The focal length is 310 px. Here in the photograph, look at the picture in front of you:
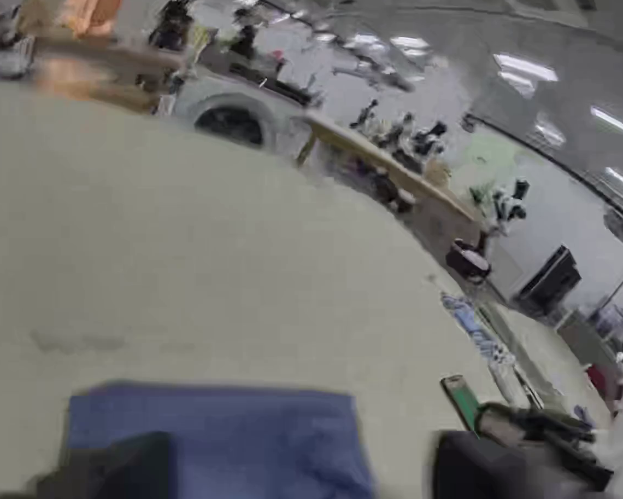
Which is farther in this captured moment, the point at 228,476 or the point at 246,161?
the point at 246,161

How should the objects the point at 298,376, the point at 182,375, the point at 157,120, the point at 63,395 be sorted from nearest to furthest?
the point at 63,395 → the point at 182,375 → the point at 298,376 → the point at 157,120

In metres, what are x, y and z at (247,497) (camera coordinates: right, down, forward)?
(-0.046, 0.180, 0.175)

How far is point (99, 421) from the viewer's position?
0.16 m

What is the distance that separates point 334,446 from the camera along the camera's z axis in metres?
0.25

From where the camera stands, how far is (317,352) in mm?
351

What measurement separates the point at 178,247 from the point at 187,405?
0.22m

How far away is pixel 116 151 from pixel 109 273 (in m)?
0.37

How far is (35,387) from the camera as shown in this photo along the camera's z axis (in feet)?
0.49

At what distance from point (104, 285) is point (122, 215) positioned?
0.14 meters

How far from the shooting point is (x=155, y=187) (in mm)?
475

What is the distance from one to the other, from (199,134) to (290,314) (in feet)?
2.49

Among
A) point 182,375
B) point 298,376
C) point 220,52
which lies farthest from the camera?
point 220,52

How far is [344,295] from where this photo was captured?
498mm

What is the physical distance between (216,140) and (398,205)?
3.83 m

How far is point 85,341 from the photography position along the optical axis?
205 millimetres

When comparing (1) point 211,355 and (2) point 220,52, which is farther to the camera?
(2) point 220,52

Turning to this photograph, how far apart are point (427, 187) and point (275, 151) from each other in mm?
963

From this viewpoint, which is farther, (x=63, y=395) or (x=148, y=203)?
(x=148, y=203)

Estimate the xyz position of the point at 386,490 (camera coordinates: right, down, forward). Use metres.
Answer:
(0.077, 0.230, 0.234)

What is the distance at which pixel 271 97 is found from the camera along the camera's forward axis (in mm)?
1327

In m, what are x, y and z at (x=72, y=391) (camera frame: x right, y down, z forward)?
(-0.175, 0.098, 0.166)

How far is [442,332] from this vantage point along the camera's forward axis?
1.938 feet
